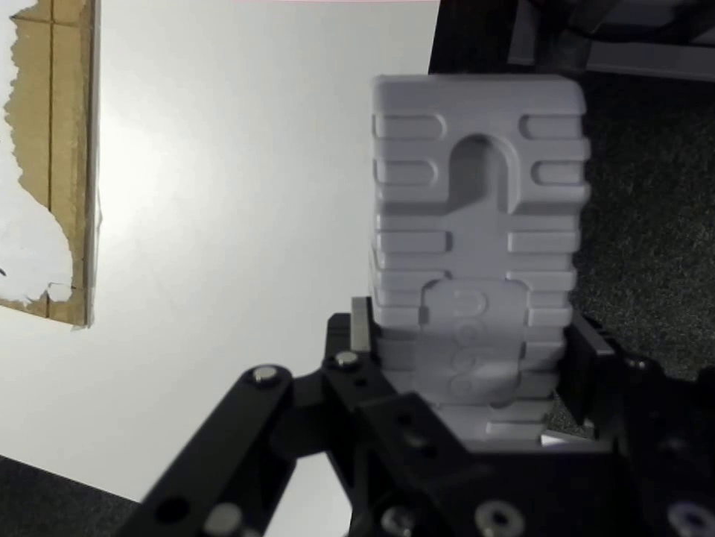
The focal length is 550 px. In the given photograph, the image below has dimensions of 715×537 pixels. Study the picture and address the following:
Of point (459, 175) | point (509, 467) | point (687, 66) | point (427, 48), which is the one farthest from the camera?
point (687, 66)

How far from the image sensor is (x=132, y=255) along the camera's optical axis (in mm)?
329

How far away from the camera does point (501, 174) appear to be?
0.135 metres

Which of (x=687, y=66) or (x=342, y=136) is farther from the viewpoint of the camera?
(x=687, y=66)

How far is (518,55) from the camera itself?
84.8 cm

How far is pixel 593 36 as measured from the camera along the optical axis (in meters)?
0.814

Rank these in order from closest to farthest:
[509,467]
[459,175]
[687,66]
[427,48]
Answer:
[509,467] < [459,175] < [427,48] < [687,66]

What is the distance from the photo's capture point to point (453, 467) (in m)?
0.087

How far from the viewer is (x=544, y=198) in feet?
0.432

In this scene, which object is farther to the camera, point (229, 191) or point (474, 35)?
point (474, 35)

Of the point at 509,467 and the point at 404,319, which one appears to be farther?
the point at 404,319

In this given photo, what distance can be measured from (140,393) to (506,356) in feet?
0.911

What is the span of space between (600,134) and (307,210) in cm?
78.7

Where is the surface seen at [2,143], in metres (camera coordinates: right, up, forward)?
(-0.214, 0.075, 0.332)

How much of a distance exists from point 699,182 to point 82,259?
93.4 centimetres

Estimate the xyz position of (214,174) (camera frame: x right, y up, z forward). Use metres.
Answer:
(-0.080, 0.052, 0.303)

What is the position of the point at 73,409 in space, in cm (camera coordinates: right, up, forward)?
(-19.1, -9.5, 36.9)

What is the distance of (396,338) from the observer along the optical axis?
145mm

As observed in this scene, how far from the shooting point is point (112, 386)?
355 millimetres

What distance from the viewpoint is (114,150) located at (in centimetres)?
31.7

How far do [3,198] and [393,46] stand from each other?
0.257 m

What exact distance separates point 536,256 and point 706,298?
0.970 meters

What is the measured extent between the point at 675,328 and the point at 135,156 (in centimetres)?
96.0
